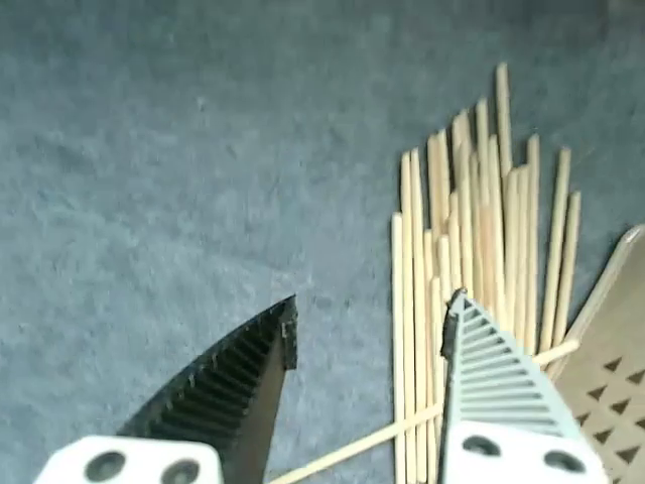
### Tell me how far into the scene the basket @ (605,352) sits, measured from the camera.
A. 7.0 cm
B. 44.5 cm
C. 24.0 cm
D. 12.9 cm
C. 24.0 cm

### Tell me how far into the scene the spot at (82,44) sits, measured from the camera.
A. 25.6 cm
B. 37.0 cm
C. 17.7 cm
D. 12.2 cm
A. 25.6 cm

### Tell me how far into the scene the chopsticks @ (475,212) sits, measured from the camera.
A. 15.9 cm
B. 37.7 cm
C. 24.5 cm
C. 24.5 cm

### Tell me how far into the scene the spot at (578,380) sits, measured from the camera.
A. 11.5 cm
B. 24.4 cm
B. 24.4 cm

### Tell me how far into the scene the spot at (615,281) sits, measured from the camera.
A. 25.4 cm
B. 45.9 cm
A. 25.4 cm

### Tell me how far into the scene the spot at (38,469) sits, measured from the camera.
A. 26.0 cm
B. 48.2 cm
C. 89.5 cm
A. 26.0 cm

